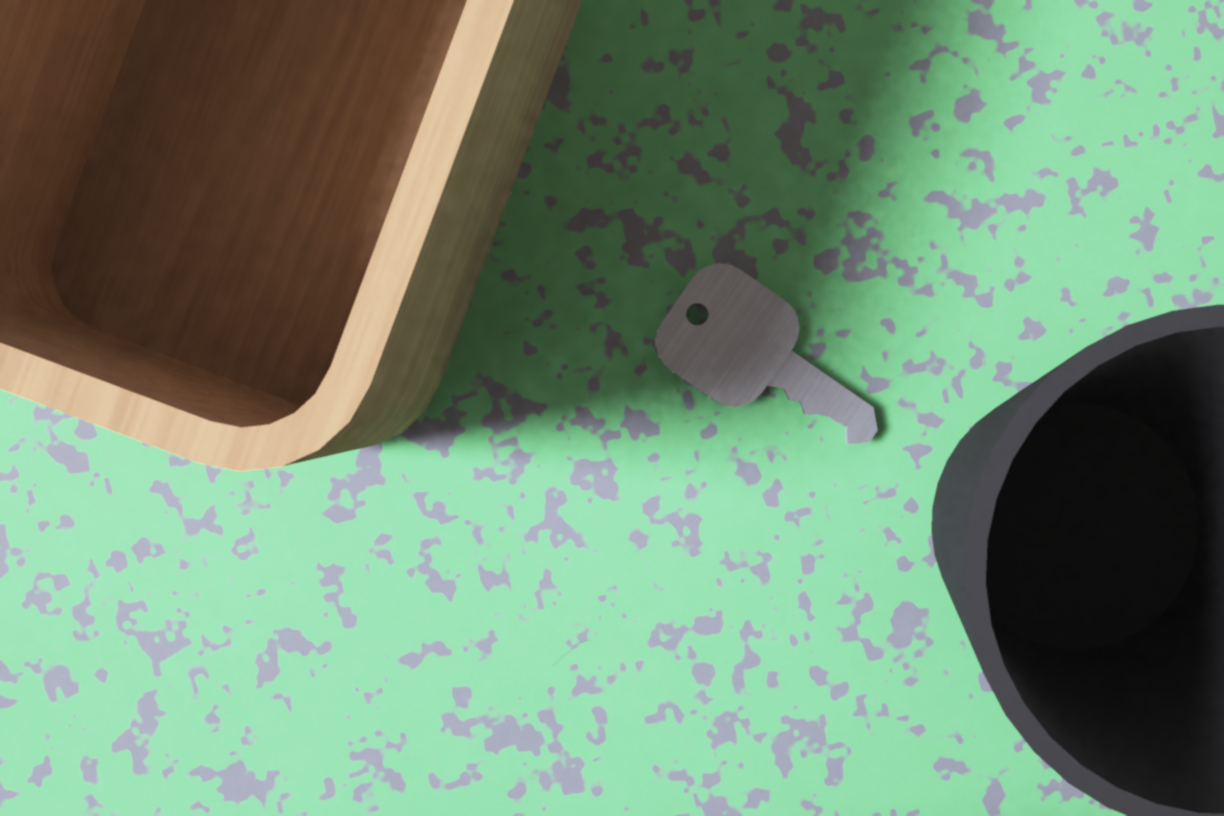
Can you tell how far the key at x=752, y=351 is from the camera in cm?
29.8 centimeters
Measure how far the key at x=752, y=351 and the cup at x=1103, y=563 are from each other. [cm]
7.3 centimeters
How much more remote from the camera is the cup at x=1103, y=563 than the surface at x=431, y=183 in cm?
8.2 centimeters
distance from camera to the surface at x=1069, y=689 in cm?
27.2 centimeters
